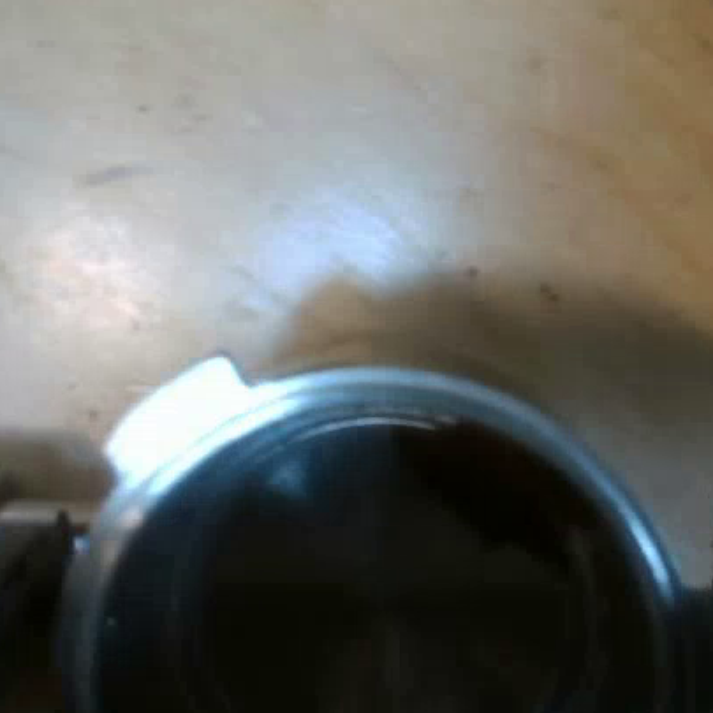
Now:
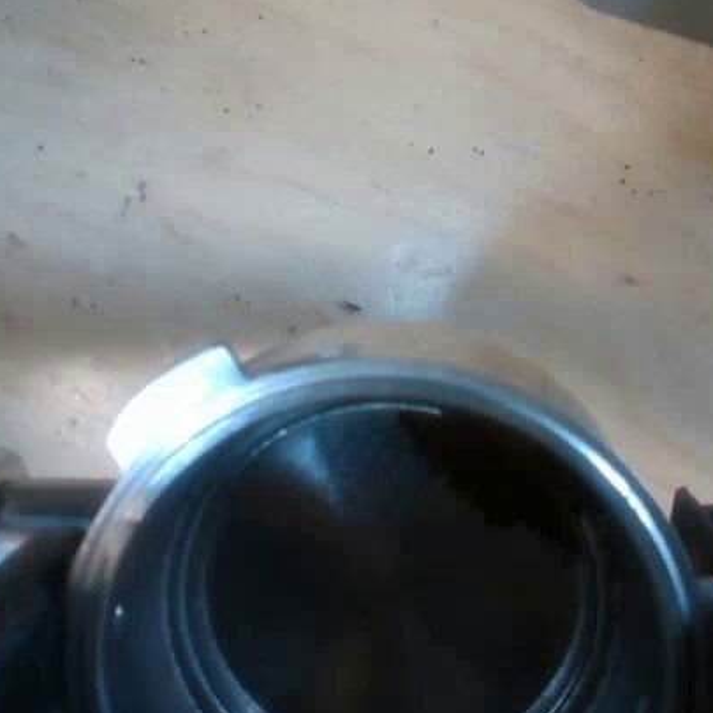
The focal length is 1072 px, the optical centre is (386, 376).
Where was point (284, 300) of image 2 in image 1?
hidden
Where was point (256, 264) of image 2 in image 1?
[136, 375]
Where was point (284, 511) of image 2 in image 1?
moved
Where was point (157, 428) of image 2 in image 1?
moved
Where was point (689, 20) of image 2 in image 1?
out of view
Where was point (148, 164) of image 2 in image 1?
out of view
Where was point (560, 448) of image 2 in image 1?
on the gripper
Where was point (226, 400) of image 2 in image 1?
moved
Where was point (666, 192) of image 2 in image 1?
out of view
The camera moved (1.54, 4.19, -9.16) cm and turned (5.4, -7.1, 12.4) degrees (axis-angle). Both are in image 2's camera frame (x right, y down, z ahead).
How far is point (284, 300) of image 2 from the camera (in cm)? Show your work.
Match in image 1: hidden, so can't triangulate
Depth by eye ≈ 23.1 cm
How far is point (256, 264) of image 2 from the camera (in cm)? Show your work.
Match in image 1: (136, 375)
Lens distortion: small
Without the rotation = (136, 375) rotated by (-5.4, 7.1, -12.4) degrees = (287, 514)
Shift in y = 514 − 264 = 250 px
Pixels from centre = 514 − 376 = 138 px
Depth = (focal length × move down − pixels from centre × move ahead) ÷ shift = (1072 × 4.19 − 138 × (-9.16)) ÷ 250 = (4491.68 − (-1264.08)) ÷ 250 = 5755.76 ÷ 250 = 23.0 cm
